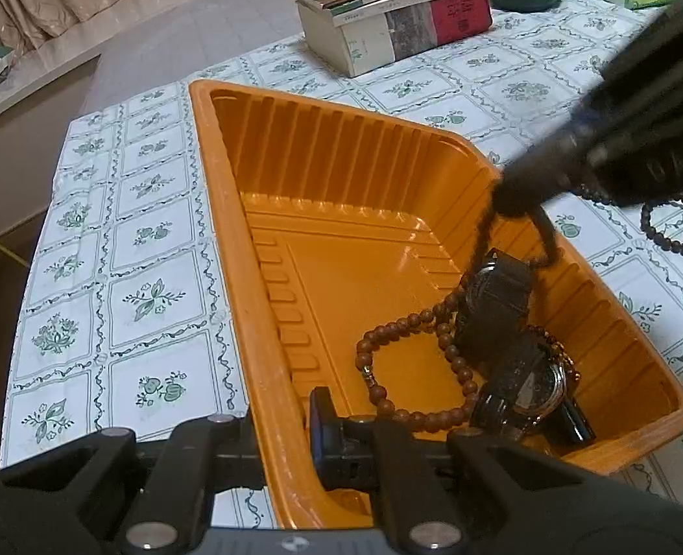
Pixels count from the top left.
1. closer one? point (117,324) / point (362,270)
point (362,270)
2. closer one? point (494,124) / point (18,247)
point (494,124)
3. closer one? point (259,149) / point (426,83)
point (259,149)
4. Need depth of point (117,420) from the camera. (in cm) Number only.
28.8
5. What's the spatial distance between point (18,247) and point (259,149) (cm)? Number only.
148.6
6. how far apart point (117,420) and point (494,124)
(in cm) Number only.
39.2
